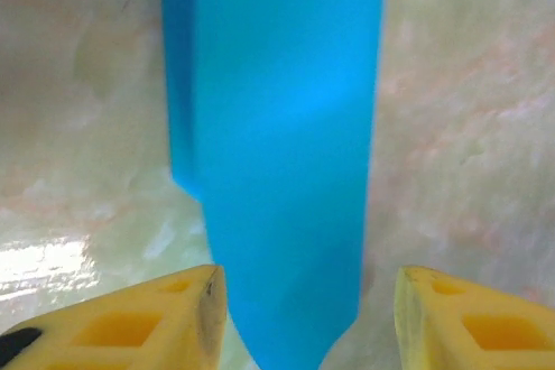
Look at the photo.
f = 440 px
How far to the left or right of where the gripper is pointing is the blue paper at x=276, y=12?
Answer:
1.3 centimeters left
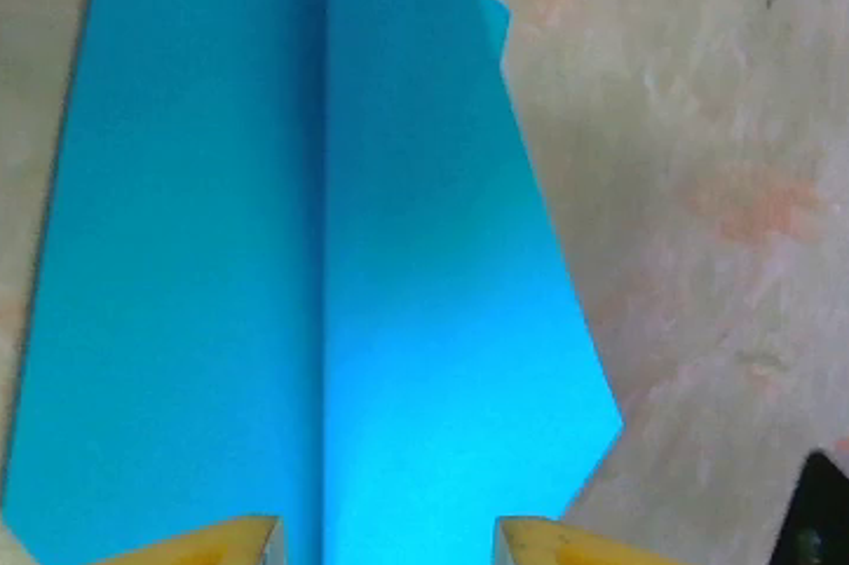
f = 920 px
How far to the left or right of where the gripper is pointing is the blue paper sheet at x=249, y=41?
(1) 2.4 centimeters right
(2) 2.4 centimeters left
Answer:
(2) 2.4 centimeters left
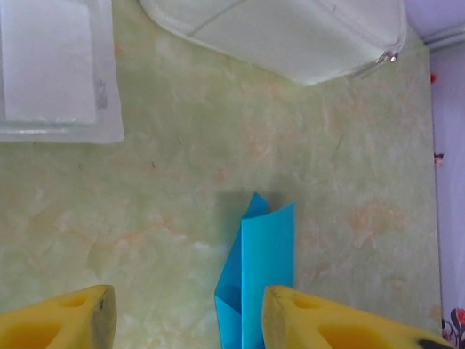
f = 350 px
How far to the left or right of where the gripper is pointing is the case at x=314, y=20?
(1) 8.8 centimeters left
(2) 8.8 centimeters right
Answer:
(2) 8.8 centimeters right
